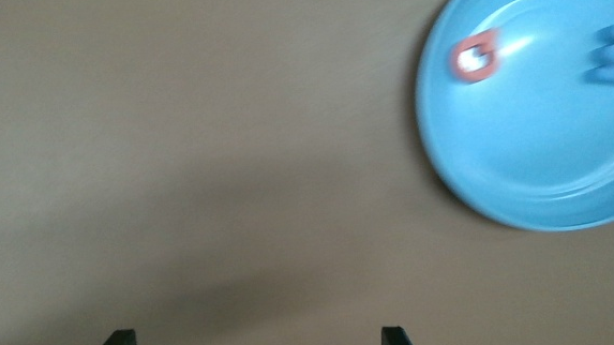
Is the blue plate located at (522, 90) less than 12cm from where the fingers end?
no
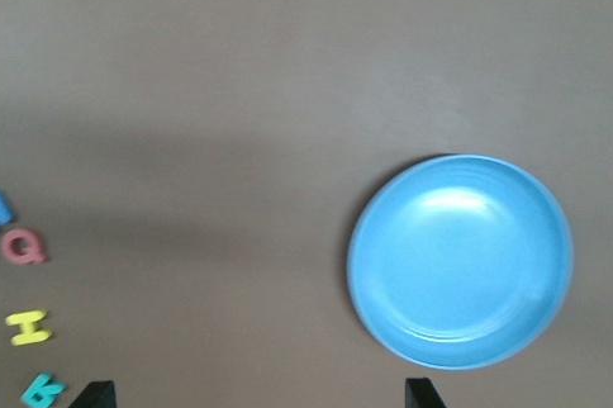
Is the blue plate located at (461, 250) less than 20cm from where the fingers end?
no
